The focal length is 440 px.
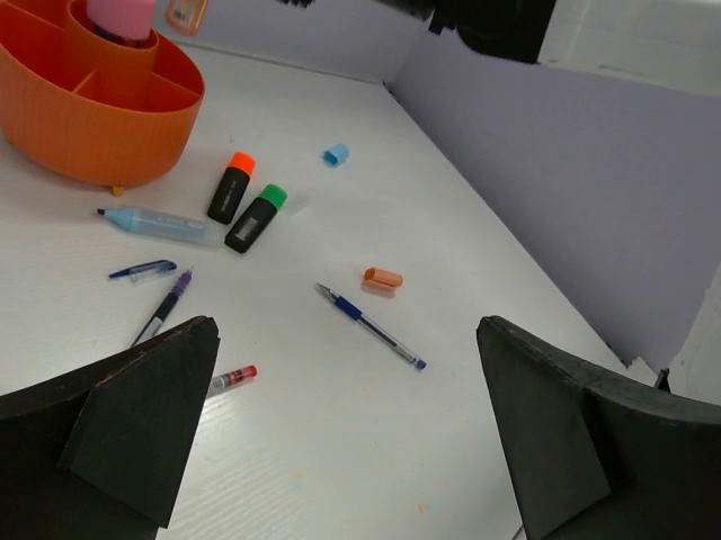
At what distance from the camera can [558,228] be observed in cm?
78.4

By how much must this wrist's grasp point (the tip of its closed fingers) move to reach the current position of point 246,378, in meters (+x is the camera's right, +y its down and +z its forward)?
(-0.085, 0.063, 0.190)

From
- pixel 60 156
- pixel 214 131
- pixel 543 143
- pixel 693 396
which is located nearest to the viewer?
pixel 60 156

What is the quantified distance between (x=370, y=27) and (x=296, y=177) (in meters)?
0.44

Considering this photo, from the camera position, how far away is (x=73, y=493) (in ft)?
0.26

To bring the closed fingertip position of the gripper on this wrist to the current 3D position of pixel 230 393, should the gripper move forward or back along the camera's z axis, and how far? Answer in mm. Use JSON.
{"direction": "forward", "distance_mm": 176}

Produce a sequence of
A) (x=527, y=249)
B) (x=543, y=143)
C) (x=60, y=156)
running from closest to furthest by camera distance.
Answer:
(x=60, y=156), (x=543, y=143), (x=527, y=249)

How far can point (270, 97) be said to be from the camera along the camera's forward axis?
633mm

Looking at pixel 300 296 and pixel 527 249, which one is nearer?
pixel 300 296

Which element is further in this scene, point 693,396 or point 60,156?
point 693,396

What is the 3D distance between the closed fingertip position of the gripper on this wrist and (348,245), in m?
0.37

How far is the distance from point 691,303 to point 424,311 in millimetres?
462

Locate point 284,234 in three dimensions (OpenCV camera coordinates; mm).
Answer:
(-84, -44, 465)

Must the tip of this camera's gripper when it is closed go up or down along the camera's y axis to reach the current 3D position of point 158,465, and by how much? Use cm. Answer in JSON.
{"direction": "down", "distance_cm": 3.1}

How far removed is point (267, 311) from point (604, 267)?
609 mm

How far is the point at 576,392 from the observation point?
8.3 centimetres

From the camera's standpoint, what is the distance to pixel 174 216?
384 millimetres

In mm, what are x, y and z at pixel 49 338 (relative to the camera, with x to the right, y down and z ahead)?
(-204, 40, 283)

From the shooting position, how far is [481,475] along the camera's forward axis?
40.4cm

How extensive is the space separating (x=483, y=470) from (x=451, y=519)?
0.07 m

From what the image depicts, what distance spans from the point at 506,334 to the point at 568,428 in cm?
4.1

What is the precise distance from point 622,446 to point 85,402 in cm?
9.3

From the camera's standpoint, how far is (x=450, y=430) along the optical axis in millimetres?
417

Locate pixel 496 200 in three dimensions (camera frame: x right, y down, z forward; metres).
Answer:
(0.256, -0.146, 0.852)

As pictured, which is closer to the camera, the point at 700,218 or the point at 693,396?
the point at 693,396

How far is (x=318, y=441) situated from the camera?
13.35 inches

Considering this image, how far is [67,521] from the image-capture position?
0.256 ft
